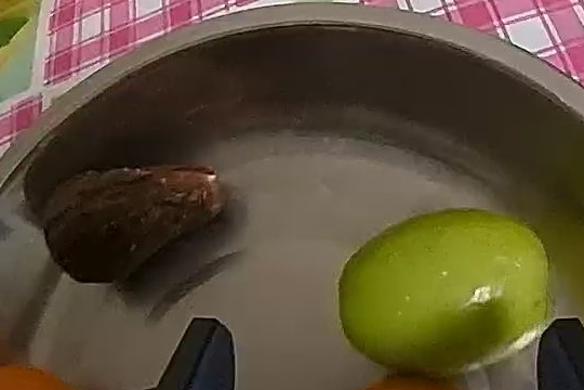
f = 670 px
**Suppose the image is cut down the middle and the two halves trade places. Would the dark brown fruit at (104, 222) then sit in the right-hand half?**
yes

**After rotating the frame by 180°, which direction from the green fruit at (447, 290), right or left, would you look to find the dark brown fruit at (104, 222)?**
right

